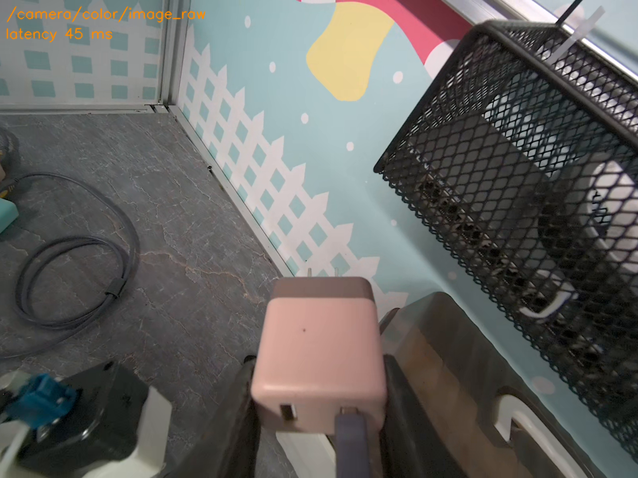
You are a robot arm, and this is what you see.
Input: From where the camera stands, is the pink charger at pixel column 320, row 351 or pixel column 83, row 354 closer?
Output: The pink charger at pixel column 320, row 351
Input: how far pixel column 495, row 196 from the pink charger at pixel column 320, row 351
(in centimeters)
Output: About 11.1cm
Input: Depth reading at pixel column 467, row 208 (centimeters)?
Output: About 14.1cm
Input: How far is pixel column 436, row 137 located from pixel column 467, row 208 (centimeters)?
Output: About 3.8cm
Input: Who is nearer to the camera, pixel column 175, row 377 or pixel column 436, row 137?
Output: Pixel column 436, row 137
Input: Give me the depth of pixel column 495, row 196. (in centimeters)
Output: About 13.3cm
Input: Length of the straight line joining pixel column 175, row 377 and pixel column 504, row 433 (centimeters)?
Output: About 34.5cm
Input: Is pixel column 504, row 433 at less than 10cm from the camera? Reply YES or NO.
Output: NO
